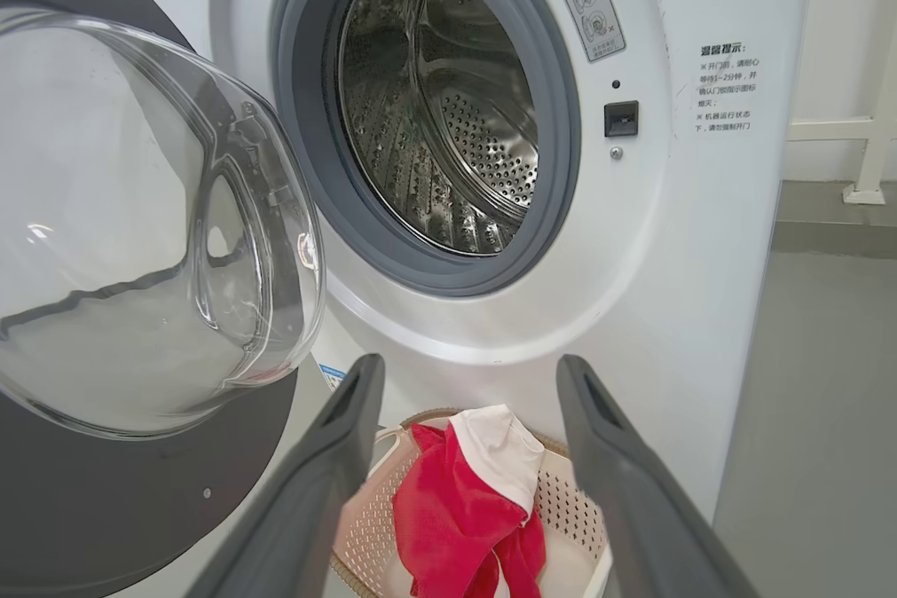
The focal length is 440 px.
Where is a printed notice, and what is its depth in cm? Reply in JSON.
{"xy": [730, 69], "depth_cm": 24.5}
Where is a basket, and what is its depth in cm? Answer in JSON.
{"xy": [585, 555], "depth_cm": 49.8}
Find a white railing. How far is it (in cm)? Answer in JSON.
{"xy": [885, 127], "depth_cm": 84.9}
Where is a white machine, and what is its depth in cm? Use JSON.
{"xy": [632, 295], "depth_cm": 35.5}
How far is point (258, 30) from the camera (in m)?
0.438
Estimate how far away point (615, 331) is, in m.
0.381
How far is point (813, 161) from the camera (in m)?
0.989
